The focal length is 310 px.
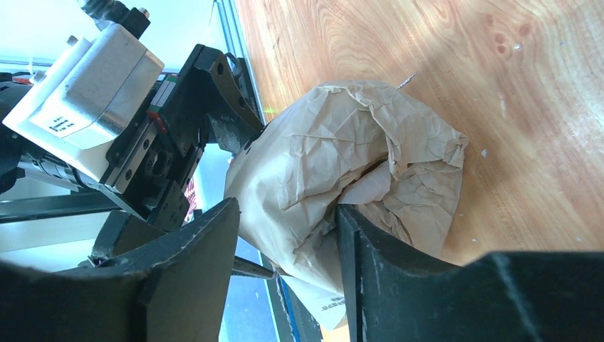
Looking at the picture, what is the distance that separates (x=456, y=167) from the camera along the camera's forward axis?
0.159 metres

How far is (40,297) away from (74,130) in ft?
0.321

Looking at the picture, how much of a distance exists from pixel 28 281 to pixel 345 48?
25.3 centimetres

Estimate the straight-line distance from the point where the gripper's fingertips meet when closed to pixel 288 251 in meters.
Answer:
0.024

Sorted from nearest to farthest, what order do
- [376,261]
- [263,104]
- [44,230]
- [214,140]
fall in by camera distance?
1. [376,261]
2. [214,140]
3. [263,104]
4. [44,230]

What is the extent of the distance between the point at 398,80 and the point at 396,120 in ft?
0.258

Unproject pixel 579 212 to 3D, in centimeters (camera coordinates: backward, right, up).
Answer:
(-12.4, 11.5, -1.8)

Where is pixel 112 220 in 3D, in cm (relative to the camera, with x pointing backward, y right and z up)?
(-14.1, -8.7, -2.4)

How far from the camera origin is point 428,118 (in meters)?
0.150

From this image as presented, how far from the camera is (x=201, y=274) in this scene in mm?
95

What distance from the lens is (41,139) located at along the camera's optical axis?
0.413ft

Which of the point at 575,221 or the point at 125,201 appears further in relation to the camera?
the point at 125,201

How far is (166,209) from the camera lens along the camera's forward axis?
0.203m

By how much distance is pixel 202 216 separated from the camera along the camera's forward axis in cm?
11.9

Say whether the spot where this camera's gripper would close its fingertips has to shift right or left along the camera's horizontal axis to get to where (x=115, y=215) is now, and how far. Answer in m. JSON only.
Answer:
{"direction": "left", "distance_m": 0.080}

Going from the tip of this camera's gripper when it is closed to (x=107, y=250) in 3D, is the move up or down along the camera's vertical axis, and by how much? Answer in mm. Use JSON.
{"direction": "down", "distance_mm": 18}

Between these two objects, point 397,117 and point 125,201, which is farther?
point 125,201

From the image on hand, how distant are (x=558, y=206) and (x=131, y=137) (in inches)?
8.24

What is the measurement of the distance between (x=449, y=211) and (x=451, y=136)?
0.039 m

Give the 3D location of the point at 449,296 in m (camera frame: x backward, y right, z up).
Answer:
(-0.045, 0.022, -0.019)

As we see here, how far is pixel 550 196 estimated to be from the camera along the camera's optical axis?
0.434 feet

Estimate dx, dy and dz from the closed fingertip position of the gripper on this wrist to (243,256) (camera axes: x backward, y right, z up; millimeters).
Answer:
(-364, -86, -129)

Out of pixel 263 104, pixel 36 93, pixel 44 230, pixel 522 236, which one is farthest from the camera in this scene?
pixel 44 230

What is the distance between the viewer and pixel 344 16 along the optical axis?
0.824 feet

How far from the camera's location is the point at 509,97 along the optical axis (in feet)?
0.474

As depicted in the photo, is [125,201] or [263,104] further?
[263,104]

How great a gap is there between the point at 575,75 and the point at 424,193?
7.6cm
